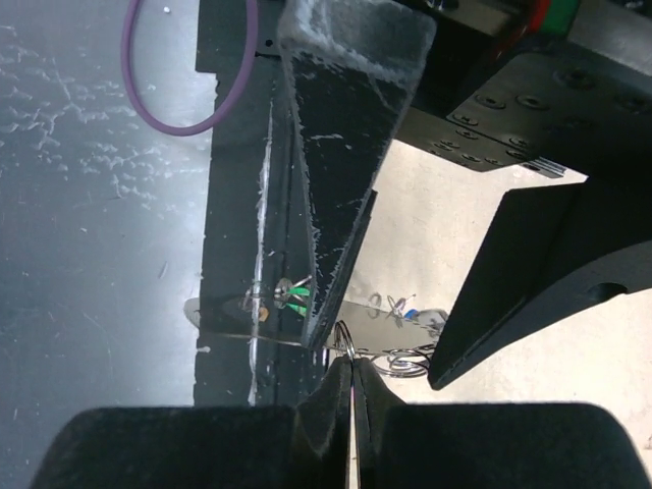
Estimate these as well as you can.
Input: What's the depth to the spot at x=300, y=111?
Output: About 7.4 centimetres
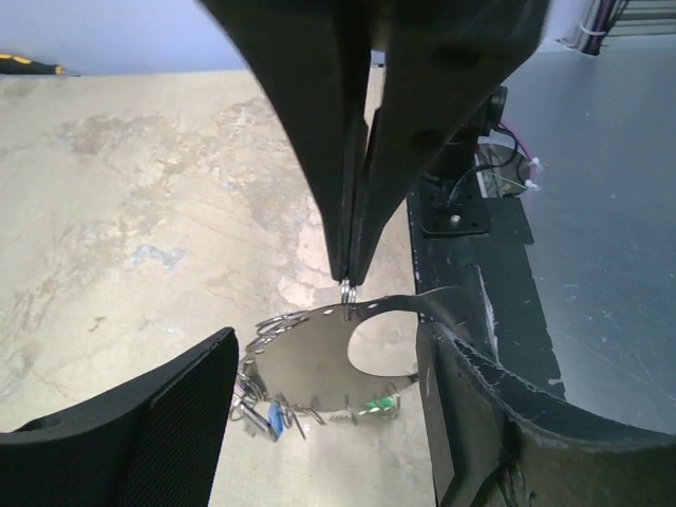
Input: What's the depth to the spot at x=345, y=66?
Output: About 8.2 centimetres
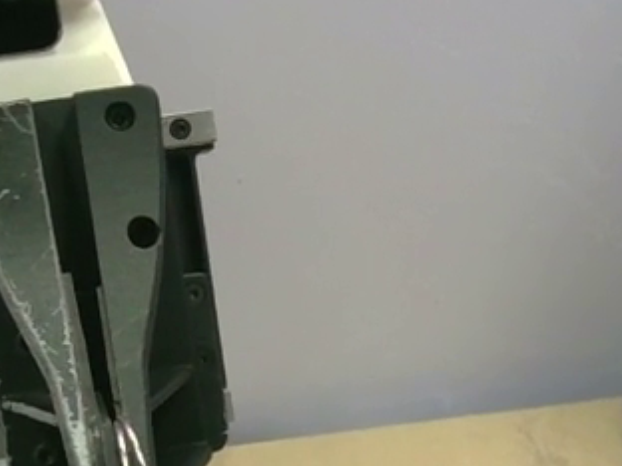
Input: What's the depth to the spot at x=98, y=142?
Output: About 21.4 centimetres
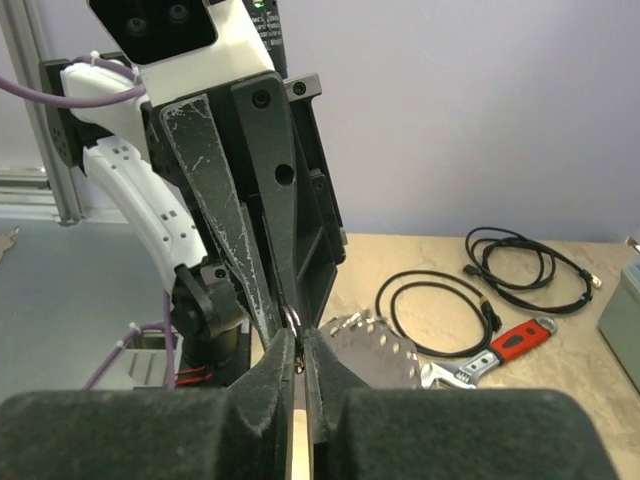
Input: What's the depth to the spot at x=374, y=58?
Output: About 61.5 centimetres
